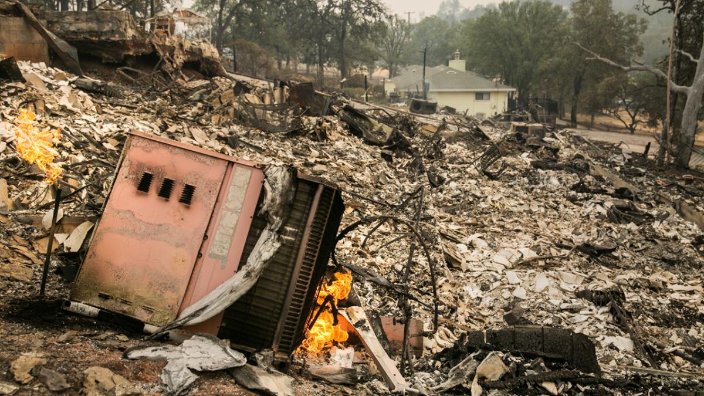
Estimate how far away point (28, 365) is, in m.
3.129
